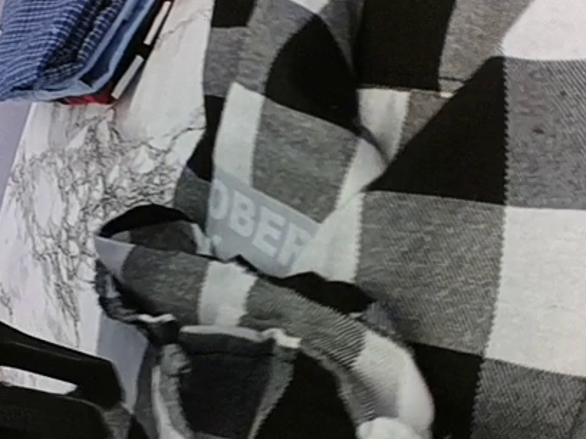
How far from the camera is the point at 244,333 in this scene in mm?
146

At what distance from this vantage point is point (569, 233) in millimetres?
107

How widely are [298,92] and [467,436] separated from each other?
0.11 metres

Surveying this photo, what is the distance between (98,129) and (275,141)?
0.26 meters

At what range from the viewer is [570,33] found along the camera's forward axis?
0.11 m

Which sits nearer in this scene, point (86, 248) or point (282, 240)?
point (282, 240)

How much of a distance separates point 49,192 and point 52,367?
33.3 centimetres

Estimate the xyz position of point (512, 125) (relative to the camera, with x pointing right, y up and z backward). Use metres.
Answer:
(0.056, 0.025, -0.118)

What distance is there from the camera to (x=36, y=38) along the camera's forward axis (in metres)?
0.29

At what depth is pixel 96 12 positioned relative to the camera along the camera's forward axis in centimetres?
30.1

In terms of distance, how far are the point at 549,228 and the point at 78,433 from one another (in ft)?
0.45

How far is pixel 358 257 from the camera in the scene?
0.14m

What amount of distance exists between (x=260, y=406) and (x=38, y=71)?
0.842 ft

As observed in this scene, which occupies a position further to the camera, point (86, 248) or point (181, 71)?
point (86, 248)

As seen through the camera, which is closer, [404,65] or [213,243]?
[404,65]

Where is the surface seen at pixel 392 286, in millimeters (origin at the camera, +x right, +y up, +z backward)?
(27, -18, -130)

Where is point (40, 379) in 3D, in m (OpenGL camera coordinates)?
(-0.187, -0.118, -0.322)

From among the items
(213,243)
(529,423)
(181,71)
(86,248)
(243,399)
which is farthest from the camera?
(86,248)

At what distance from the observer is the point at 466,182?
123 millimetres

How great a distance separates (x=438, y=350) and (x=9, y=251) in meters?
0.52

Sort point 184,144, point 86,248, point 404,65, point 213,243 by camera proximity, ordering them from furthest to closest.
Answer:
point 86,248, point 184,144, point 213,243, point 404,65

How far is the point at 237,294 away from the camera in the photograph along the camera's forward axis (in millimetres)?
151

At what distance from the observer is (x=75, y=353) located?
0.14 meters
